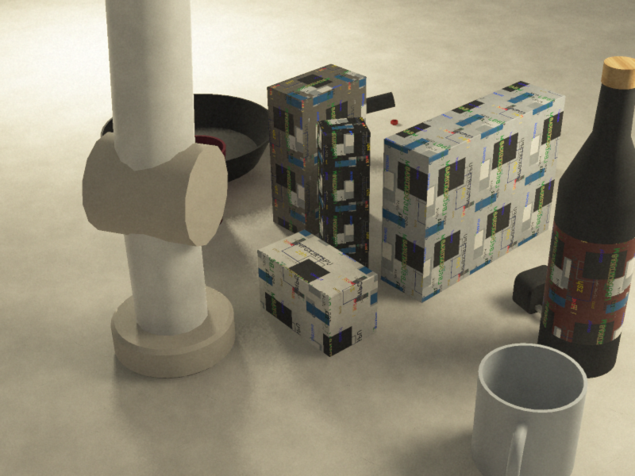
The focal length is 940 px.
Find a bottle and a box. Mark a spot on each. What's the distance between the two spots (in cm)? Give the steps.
Bottle: pixel (594, 233), depth: about 80.8 cm
Box: pixel (344, 186), depth: about 95.8 cm
Difference across the image: about 21.7 cm
Depth difference = 95.8 - 80.8 = 15.0 cm
Total distance = sqrt(difference across the image^2 + depth difference^2) = sqrt(21.7^2 + 15.0^2) = 26.4 cm
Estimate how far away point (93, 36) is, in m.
1.749
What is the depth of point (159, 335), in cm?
90.0
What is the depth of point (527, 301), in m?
0.965
